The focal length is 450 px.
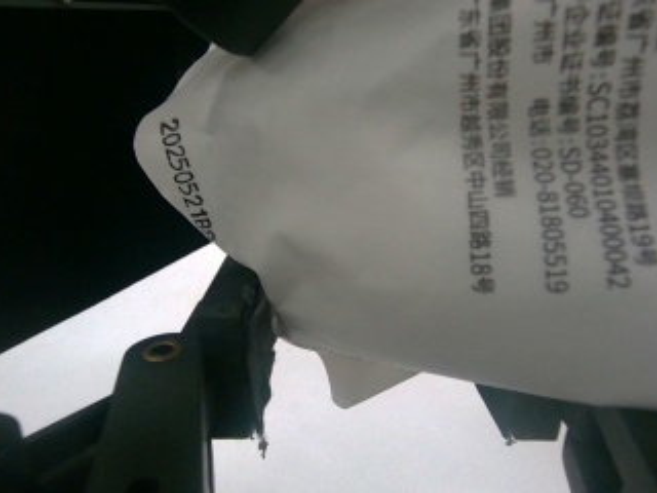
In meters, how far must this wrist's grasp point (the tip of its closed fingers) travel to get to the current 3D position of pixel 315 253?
0.039

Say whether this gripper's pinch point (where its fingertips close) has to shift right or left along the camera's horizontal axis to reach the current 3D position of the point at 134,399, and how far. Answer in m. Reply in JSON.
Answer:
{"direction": "left", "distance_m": 0.035}

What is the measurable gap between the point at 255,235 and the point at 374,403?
186 millimetres

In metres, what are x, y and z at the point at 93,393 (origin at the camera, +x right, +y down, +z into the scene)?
(-0.149, 0.093, 0.282)

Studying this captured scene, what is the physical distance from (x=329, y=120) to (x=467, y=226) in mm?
27

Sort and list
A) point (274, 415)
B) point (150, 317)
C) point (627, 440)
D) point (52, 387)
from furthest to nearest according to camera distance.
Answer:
point (150, 317) → point (52, 387) → point (274, 415) → point (627, 440)

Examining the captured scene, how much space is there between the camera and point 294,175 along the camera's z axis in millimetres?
75

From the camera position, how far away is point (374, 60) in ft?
0.207

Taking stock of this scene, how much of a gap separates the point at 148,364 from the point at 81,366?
0.293 meters

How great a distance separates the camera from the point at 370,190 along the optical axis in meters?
0.067

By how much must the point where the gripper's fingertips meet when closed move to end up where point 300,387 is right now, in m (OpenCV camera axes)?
(-0.025, 0.077, 0.151)

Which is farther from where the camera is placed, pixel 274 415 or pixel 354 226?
pixel 274 415

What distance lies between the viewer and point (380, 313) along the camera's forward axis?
0.071 metres

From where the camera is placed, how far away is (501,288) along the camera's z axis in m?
0.060

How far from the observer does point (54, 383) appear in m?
0.298

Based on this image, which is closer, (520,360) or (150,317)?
(520,360)

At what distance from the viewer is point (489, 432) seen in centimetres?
21.5

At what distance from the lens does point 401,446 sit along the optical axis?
21.4 cm

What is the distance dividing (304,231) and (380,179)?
0.055ft

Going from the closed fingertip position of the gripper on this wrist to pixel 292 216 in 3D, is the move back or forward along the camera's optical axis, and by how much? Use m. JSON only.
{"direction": "back", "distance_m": 0.036}

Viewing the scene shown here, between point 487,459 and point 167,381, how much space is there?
184mm

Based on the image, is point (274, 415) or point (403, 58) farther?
point (274, 415)

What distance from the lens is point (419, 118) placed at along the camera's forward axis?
62 millimetres

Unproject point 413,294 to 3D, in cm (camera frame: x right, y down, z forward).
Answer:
(1.3, 0.7, 6.6)

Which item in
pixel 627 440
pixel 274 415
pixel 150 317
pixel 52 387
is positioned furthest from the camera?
pixel 150 317

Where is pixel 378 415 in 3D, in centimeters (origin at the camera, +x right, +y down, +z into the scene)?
(2.6, 8.9, 23.4)
